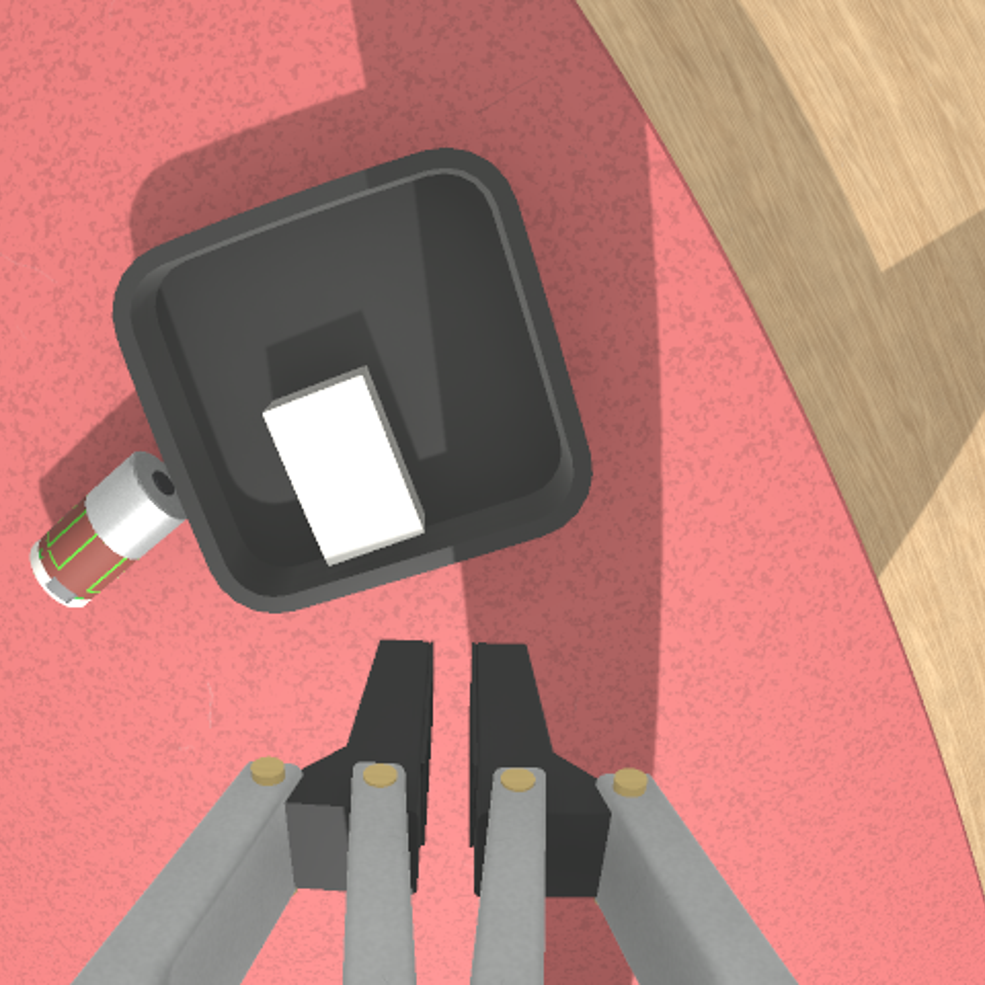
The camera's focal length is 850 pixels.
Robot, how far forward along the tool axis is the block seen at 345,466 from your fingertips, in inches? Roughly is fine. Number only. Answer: 4
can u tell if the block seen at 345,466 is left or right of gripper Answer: left
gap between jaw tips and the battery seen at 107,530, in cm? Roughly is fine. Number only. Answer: 14
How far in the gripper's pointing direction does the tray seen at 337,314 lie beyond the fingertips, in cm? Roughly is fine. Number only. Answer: 12
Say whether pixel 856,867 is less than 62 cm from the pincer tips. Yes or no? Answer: yes
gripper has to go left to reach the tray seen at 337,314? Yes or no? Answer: yes
